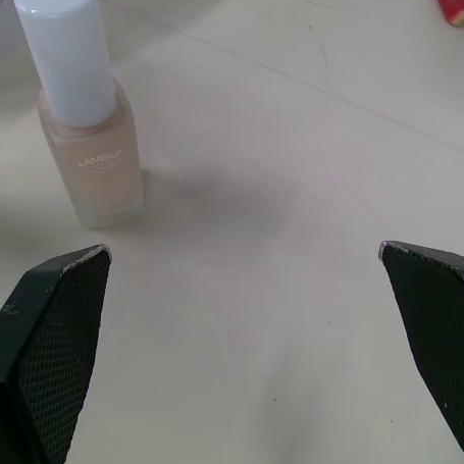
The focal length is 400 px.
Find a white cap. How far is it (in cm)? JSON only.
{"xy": [58, 9], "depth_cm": 11.3}
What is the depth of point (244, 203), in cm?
20.7
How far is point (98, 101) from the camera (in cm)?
14.3
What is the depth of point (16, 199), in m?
0.199
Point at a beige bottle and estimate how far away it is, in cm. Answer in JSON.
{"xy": [85, 111], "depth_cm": 14.5}
